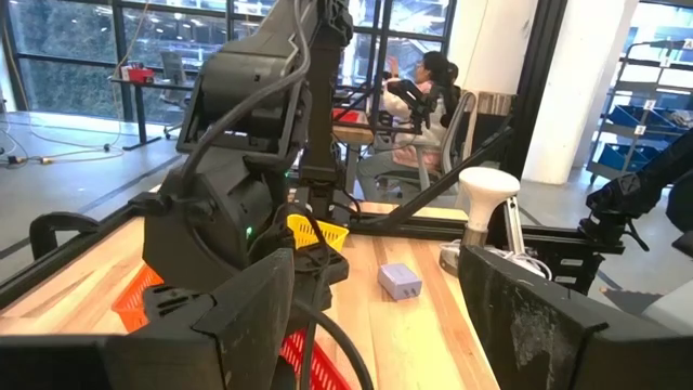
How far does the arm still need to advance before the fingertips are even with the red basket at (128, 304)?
21.7 centimetres
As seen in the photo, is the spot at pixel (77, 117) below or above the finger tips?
above
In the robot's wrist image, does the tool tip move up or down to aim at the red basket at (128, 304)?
down
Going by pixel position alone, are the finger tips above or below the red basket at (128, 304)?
above
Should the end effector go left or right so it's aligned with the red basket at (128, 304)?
left
